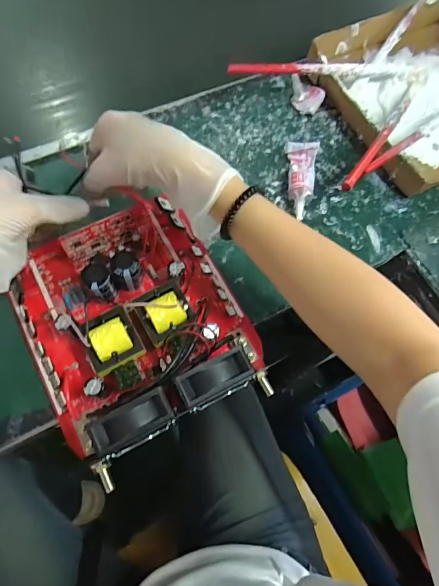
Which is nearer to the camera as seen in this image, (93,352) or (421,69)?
(93,352)

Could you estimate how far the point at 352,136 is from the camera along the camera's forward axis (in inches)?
17.15

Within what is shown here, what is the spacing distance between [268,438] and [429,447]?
0.354 meters

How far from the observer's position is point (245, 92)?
448 mm

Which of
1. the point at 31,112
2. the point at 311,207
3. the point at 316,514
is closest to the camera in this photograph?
the point at 311,207

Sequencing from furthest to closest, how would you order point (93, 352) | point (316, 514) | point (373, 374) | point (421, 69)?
1. point (316, 514)
2. point (421, 69)
3. point (93, 352)
4. point (373, 374)

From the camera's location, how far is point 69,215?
31.7 centimetres

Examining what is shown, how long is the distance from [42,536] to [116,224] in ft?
1.380

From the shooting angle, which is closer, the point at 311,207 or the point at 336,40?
the point at 311,207

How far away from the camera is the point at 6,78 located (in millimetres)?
862

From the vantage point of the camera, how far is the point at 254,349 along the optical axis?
0.346 m

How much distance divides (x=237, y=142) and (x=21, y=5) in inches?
29.28

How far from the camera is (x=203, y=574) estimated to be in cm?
36.9

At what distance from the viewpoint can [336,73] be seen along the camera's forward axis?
0.411 meters

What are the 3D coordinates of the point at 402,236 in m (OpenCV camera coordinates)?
(0.194, -0.060, 0.399)

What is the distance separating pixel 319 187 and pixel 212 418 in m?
0.330

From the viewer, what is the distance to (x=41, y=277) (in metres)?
0.357

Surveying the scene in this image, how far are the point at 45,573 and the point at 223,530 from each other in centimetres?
21.4

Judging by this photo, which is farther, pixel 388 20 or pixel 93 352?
pixel 388 20

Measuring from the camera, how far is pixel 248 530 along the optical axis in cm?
45.3

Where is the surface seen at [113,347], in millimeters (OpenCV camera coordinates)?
(-88, 45, 310)

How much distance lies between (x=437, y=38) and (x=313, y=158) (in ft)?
0.846

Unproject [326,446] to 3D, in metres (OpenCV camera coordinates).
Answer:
(0.225, 0.320, 0.788)
